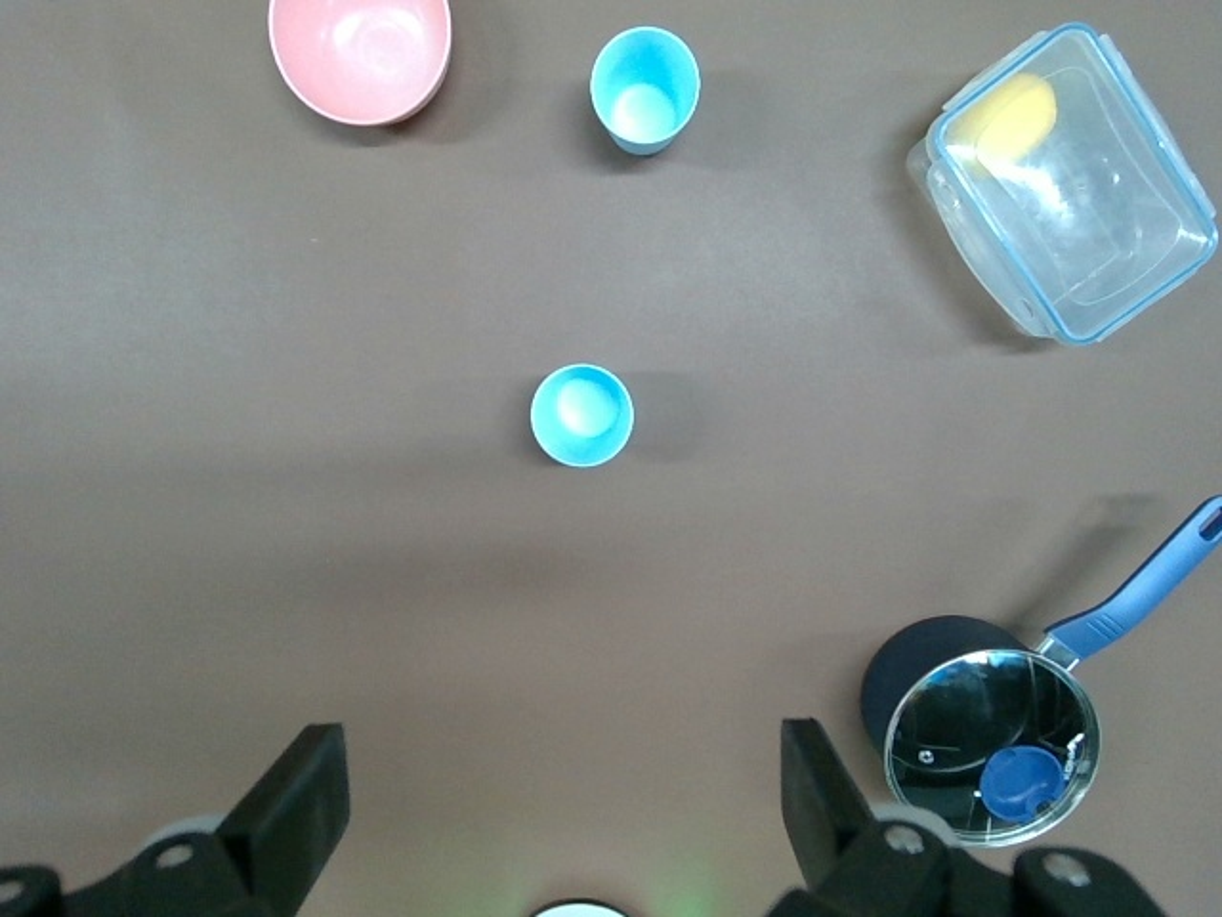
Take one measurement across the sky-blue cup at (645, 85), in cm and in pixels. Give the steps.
Actual size ≈ 8.4 cm
Opposite edges: (612, 38), (678, 132)
Size in pixels = sqrt((678 - 612)^2 + (132 - 38)^2) = 115 px
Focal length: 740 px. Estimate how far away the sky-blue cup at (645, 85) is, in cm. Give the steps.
Distance from the camera = focal length * actual size / size in pixels = 740 * 8.4 / 115 = 54.1 cm
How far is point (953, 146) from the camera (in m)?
0.538
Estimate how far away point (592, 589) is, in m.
0.666
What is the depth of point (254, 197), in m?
0.616
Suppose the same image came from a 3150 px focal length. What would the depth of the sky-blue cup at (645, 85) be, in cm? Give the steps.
Distance from the camera = focal length * actual size / size in pixels = 3150 * 8.4 / 115 = 230.1 cm
